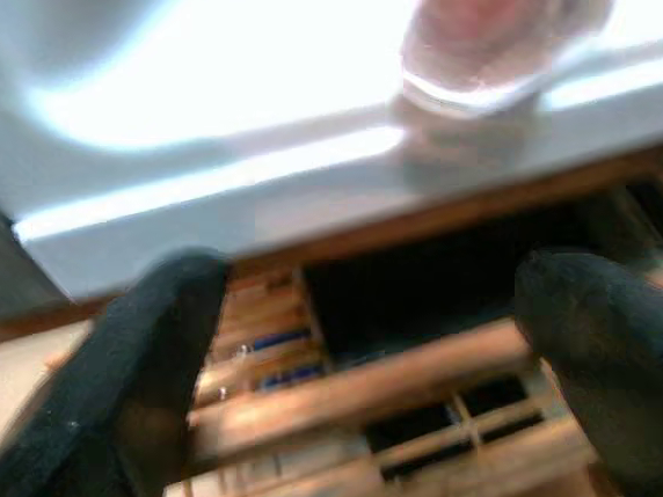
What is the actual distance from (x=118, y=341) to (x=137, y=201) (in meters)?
0.062

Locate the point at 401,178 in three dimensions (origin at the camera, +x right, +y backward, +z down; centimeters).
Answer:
(2.0, -13.2, -2.0)

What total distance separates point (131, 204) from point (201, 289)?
0.151 ft

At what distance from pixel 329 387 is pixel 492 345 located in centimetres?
3.8

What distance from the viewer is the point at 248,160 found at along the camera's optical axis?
117 mm

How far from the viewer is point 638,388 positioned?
0.067m

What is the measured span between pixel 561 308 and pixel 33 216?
0.395 ft

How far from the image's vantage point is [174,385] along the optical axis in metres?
0.074

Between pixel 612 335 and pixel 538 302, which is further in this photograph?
pixel 538 302

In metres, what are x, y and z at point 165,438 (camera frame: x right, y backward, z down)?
(-0.025, -0.072, 0.029)

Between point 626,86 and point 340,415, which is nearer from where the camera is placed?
point 340,415

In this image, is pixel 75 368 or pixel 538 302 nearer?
pixel 75 368

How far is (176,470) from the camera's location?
7.6 centimetres

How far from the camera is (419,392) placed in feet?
0.342

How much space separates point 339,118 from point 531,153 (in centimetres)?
6.2

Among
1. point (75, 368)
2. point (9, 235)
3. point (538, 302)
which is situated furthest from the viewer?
point (9, 235)

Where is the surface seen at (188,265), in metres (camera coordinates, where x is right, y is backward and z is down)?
(-0.026, -0.085, 0.003)

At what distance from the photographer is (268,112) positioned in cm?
10.9

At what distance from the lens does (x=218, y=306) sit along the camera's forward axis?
0.094 m

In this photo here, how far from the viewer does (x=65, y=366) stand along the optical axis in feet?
0.201

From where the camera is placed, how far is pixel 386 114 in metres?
0.115

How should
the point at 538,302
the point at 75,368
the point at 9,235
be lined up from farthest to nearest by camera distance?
the point at 9,235 → the point at 538,302 → the point at 75,368

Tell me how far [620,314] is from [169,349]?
6.8 cm
